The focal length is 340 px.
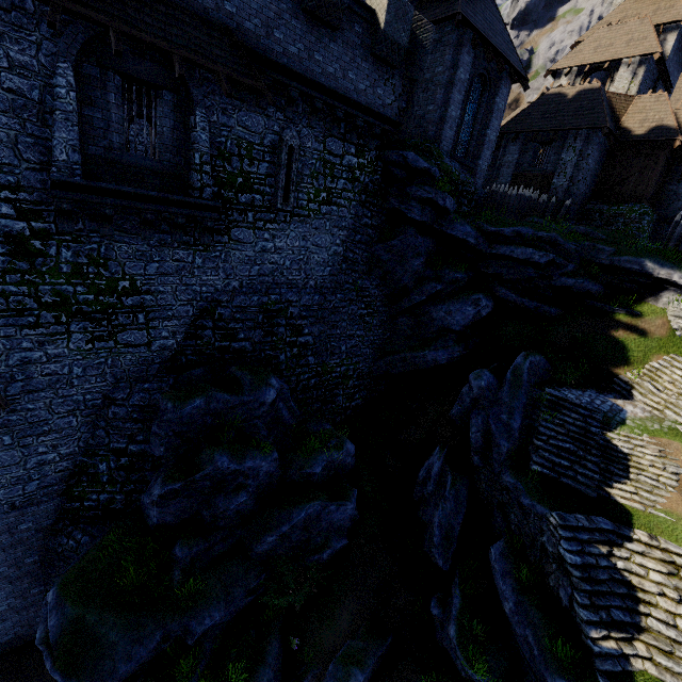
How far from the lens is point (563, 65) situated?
26.5 metres

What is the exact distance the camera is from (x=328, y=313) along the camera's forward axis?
15.7 meters

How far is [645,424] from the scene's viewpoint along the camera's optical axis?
540 inches

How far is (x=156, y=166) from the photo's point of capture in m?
10.1

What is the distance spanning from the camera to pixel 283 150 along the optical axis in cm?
1191

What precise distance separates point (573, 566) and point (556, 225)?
53.9 feet

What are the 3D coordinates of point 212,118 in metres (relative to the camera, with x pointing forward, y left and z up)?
(10.30, 3.88, 6.71)

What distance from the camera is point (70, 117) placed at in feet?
27.0

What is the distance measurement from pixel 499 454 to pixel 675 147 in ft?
71.5

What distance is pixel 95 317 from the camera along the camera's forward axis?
33.6ft

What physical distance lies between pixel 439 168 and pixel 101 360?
16036 mm

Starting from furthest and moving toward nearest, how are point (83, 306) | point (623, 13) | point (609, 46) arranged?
point (623, 13) → point (609, 46) → point (83, 306)

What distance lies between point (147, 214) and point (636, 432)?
62.1ft

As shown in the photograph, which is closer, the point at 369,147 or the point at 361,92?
the point at 361,92

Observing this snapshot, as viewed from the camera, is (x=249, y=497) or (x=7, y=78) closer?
(x=7, y=78)

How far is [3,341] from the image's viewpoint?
9.09m

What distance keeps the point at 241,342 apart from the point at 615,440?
1521 centimetres

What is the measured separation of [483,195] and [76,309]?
20820 mm

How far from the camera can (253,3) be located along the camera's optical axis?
31.4ft

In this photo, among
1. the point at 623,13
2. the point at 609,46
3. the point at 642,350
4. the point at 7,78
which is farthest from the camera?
the point at 623,13

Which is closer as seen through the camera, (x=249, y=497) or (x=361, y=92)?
(x=249, y=497)

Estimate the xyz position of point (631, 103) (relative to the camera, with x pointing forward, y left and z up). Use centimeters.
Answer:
(2269, -1932, 1577)

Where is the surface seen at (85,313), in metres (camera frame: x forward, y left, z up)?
(10.05, 7.52, 0.80)
